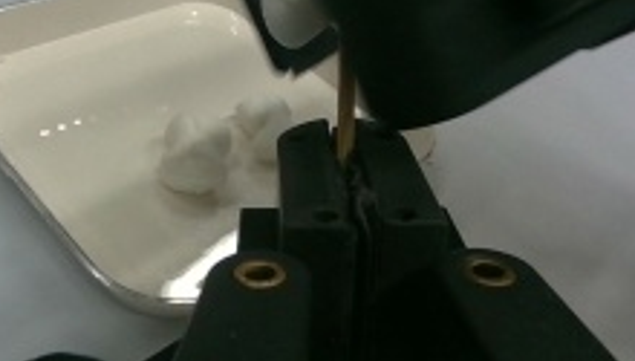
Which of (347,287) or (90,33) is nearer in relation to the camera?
(347,287)

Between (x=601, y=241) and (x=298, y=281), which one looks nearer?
(x=298, y=281)

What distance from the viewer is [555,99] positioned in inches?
12.71

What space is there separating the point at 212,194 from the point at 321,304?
0.145 metres

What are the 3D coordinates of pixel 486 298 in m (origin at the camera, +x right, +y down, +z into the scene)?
(0.018, 0.013, 0.070)

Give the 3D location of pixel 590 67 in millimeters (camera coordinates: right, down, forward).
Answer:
(151, -63, 356)

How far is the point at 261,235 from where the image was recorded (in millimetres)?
87

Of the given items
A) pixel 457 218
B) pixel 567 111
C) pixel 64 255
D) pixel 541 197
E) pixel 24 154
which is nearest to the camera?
pixel 64 255

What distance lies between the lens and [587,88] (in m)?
0.339

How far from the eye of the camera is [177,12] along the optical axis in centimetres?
28.8

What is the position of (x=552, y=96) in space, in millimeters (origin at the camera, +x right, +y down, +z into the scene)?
(119, -43, 325)

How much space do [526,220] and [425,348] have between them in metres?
0.187

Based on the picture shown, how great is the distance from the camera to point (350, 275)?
0.261ft

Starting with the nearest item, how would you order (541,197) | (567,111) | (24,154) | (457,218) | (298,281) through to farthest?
(298,281), (24,154), (457,218), (541,197), (567,111)

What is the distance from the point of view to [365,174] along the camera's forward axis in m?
0.091

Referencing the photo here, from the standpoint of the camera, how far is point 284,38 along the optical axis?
0.380ft

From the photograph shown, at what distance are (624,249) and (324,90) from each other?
138 millimetres

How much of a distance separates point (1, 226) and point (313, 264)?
149 mm

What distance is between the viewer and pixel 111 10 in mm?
267

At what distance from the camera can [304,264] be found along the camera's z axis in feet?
0.259

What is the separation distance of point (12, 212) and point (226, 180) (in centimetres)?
7.2

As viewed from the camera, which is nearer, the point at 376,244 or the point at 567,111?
the point at 376,244

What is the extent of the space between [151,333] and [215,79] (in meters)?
0.120
